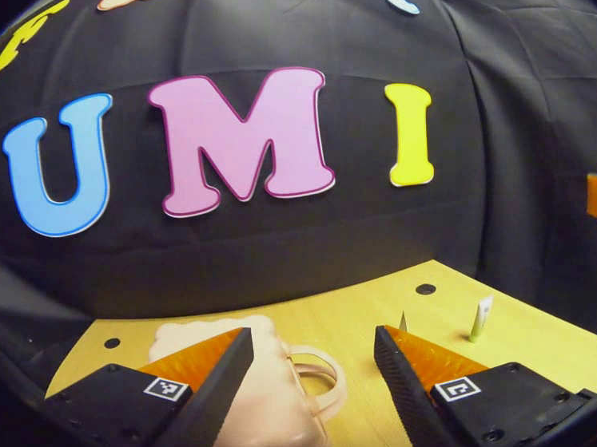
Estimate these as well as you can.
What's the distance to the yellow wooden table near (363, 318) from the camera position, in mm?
approx. 543mm
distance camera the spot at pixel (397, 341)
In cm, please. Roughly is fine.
approx. 11cm
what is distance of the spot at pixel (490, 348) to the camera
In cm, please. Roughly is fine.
approx. 35cm
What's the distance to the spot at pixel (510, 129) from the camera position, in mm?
approx. 569mm
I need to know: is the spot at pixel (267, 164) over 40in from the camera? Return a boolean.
false
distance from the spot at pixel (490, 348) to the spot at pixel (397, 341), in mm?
approx. 464mm
